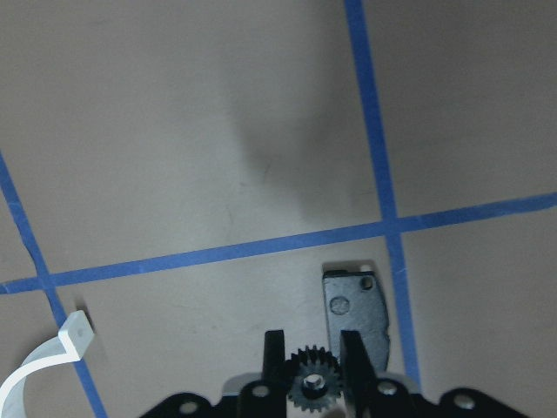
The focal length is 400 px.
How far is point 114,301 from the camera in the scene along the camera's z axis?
0.943 ft

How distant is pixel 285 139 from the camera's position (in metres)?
0.248

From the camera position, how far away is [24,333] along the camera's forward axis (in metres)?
0.299

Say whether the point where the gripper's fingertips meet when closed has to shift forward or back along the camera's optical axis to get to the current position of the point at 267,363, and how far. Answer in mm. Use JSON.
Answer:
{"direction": "back", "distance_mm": 26}

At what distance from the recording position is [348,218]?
261 mm

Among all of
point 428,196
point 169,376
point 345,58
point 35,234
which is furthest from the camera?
point 169,376

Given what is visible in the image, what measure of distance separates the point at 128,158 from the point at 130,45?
68mm

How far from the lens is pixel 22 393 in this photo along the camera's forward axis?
0.314 meters

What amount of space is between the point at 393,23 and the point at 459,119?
0.222 feet

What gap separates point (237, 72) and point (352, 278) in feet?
0.481

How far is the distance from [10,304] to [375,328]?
0.857 ft

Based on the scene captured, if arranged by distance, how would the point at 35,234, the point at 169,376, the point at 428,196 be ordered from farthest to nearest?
the point at 169,376 → the point at 35,234 → the point at 428,196

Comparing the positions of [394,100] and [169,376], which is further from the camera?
[169,376]

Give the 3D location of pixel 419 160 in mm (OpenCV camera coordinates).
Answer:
(85, -31, 248)

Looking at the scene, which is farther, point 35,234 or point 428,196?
point 35,234

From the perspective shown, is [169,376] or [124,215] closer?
[124,215]

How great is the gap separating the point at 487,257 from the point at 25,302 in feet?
1.061

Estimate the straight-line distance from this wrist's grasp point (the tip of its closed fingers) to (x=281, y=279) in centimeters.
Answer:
11.7

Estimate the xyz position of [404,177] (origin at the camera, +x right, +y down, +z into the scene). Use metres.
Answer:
(0.077, -0.021, 0.251)

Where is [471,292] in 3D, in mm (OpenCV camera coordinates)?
(128, 55, 271)

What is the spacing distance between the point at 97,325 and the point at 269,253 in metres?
0.140

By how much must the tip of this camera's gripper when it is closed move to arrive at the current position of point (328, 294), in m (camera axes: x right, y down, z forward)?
(0.019, -0.002, 0.107)

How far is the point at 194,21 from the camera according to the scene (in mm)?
231

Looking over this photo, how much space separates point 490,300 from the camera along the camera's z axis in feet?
0.894

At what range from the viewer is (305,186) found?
256 mm

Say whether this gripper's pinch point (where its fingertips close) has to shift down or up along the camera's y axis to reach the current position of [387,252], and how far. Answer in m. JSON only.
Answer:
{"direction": "up", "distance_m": 0.030}

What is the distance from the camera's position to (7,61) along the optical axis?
0.243m
